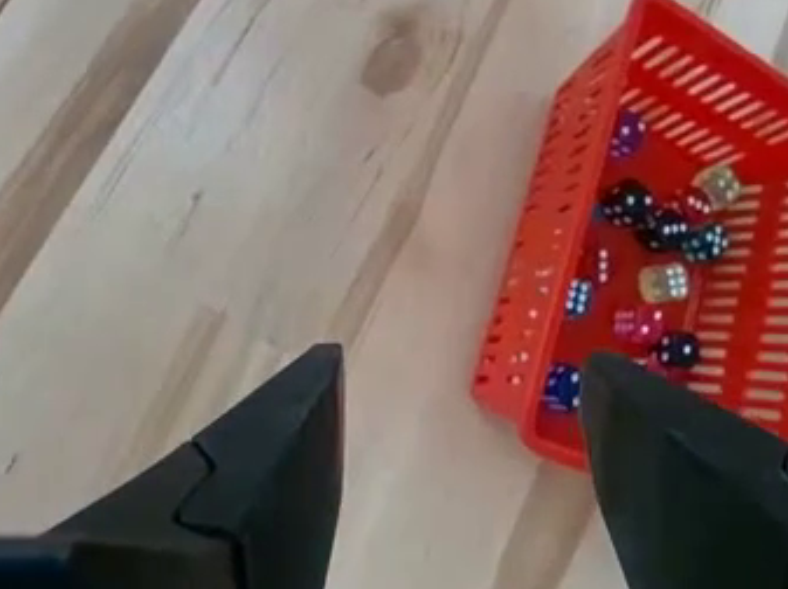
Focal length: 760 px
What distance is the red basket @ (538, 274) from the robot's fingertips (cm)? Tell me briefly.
13.5 cm.
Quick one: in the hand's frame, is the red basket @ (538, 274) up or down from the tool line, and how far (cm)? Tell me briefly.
You'd move 3.2 cm down.
